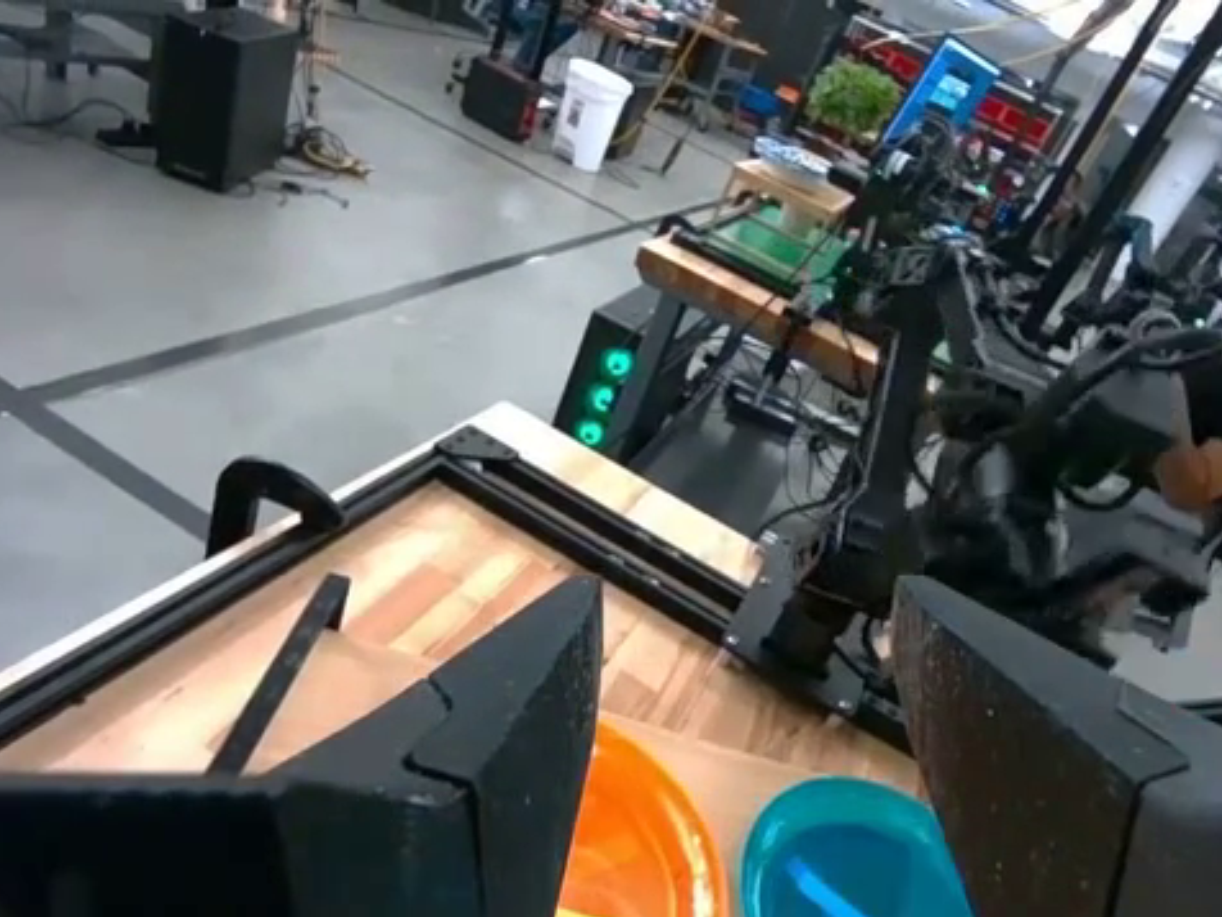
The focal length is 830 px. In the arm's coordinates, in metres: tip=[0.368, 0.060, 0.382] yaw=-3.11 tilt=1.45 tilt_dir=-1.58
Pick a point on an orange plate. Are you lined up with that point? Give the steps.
Orange plate: pixel (645, 877)
Where the gripper would land, going straight down: below the picture
Gap right in the picture: about 0.062 m
Gap up in the picture: about 0.140 m
Picture right, in the arm's axes = (cos(yaw), sin(yaw)) = (cos(-3.11), sin(-3.11)) = (-1.000, -0.032)
Picture up, in the arm's axes = (-sin(yaw), cos(yaw)) = (0.032, -1.000)
Move = gap right * picture right + gap up * picture up = 0.062 * (-1.000, -0.032) + 0.140 * (0.032, -1.000) = (-0.058, -0.142) m
Goal = tip + move = (0.368, 0.060) + (-0.058, -0.142) = (0.310, -0.082) m
Distance to move = sqrt((-0.058)^2 + (-0.142)^2) = 0.153 m
Lined up (within 0.02 m)? 0.153 >= 0.02, so no
